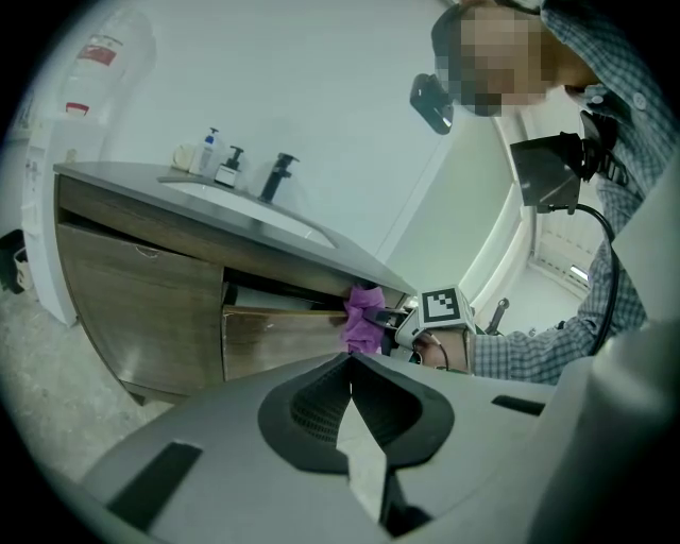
[request] Is the spot at pixel (x=241, y=274) less than 100 mm from the camera? (Y/N)
[reply] N
[request] Out of the spot at pixel (x=214, y=291) and the spot at pixel (x=225, y=179), which is closer in?
[reply] The spot at pixel (x=214, y=291), by the look of it.
[request] From this vantage point, how far off is the spot at pixel (x=242, y=274)? A rough figure will do.
[reply] Estimated at 227 mm.
[request] Is the spot at pixel (x=380, y=251) or the spot at pixel (x=330, y=180) the nearer one?
[reply] Going with the spot at pixel (x=330, y=180).
[request] What's the range from the camera to the spot at pixel (x=235, y=248)? A rough figure will do.
[reply] I'd estimate 198 mm.
[request] Judging from the image, how far is the spot at pixel (x=330, y=180) from the spot at pixel (x=225, y=179)? A rough figure will do.
[reply] Best guess: 403 mm.
[request] Checking: how far is the spot at pixel (x=241, y=274) from the spot at pixel (x=214, y=291)? A rough figure will do.
[reply] About 57 mm apart.
[request] From the spot at pixel (x=380, y=251), how far is the spot at pixel (x=235, y=248)? A rough figure will do.
[reply] About 786 mm, straight-line.
